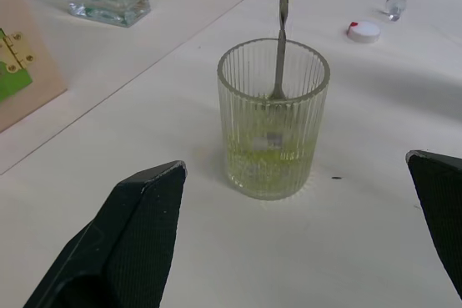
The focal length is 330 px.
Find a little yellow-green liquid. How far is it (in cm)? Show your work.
Location: (268, 159)
Endpoints: (228, 162), (308, 168)
Size in pixels = √((308 - 228)² + (168 - 162)²) = 80 px
Real size ≈ 5.9 cm
Depth = focal length · real size / size in pixels = 330 · 5.9 / 80 = 24.3 cm
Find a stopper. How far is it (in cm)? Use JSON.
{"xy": [394, 2], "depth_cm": 44.1}
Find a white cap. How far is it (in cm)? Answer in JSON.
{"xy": [363, 30], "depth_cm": 40.2}
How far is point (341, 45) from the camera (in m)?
0.396
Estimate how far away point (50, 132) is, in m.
0.284
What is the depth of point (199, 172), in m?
0.259
